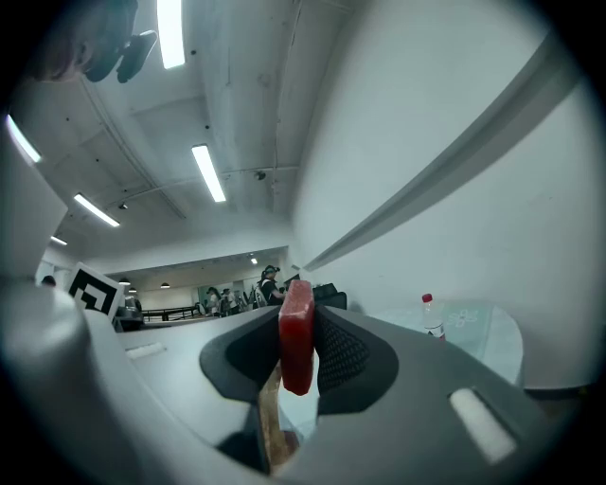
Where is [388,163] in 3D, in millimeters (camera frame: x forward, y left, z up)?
(780, -546, 492)

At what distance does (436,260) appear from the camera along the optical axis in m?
0.710

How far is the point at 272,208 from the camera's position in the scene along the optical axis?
11.851 feet

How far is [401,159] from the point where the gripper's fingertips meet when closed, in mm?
979

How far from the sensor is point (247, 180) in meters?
2.593

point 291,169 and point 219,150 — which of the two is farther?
point 291,169

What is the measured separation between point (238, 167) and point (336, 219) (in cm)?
195.8

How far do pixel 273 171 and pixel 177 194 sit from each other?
225.5cm

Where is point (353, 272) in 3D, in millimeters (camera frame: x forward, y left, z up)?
(1625, -589, -389)

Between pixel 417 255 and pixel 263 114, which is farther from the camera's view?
pixel 263 114

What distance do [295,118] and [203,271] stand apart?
6015 millimetres

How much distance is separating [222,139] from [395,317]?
8.972 ft

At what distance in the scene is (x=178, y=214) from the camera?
2.972 metres

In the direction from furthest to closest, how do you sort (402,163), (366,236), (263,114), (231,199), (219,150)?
(231,199) → (219,150) → (263,114) → (366,236) → (402,163)

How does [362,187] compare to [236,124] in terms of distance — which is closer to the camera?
[362,187]

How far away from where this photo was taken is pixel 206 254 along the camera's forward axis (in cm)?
303.5

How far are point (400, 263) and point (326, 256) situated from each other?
4.501 feet

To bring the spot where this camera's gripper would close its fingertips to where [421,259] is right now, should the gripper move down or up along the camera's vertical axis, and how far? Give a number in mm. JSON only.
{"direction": "down", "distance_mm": 80}

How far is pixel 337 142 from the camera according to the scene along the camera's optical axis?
48.57 inches

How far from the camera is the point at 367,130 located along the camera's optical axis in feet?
2.812

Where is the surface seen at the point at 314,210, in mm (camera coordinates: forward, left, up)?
(2061, -157, 423)

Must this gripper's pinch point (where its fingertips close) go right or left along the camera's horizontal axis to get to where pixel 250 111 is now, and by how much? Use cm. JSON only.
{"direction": "left", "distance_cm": 69.0}

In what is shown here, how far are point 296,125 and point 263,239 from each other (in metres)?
2.538

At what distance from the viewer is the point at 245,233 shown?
338.8 centimetres

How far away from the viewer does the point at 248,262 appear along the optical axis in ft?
18.128

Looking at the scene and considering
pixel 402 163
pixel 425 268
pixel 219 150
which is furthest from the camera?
pixel 219 150

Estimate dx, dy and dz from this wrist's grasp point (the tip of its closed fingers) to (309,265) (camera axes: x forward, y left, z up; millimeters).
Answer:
(2865, -114, -496)
